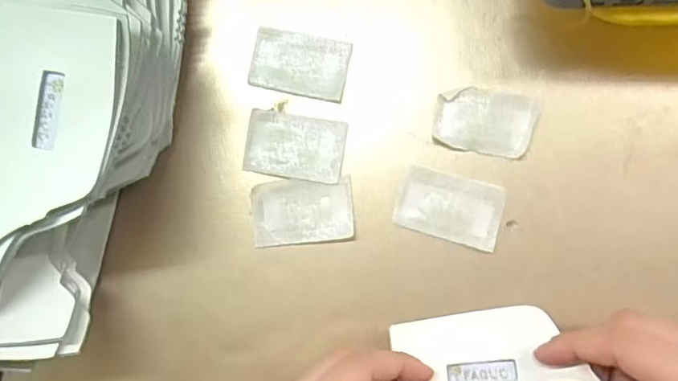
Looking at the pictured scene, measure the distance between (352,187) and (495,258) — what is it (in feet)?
0.277

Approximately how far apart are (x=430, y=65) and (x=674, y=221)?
0.150 m

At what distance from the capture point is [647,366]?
0.208 m

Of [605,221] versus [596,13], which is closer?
[596,13]

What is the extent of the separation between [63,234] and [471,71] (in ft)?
0.763

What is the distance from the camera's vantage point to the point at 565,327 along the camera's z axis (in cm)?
26.3

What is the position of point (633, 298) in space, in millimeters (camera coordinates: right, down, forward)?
(150, 55, 260)

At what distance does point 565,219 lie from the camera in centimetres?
26.9

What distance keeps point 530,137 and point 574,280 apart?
78 millimetres

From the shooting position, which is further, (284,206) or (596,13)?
(284,206)

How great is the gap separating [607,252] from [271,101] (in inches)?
7.74

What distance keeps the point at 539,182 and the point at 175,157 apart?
20.1 cm

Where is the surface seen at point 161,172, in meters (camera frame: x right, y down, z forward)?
(-0.100, -0.010, 0.290)

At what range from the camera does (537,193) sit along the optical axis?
27.1 cm

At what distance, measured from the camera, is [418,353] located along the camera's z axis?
262 mm

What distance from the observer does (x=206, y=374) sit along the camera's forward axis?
0.279 m

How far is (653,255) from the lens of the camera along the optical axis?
0.865 feet

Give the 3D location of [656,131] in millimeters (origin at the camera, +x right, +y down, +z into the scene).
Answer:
(167, -31, 268)

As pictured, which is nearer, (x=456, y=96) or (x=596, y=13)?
(x=596, y=13)

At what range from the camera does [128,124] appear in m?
0.250

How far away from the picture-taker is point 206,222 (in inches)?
11.28
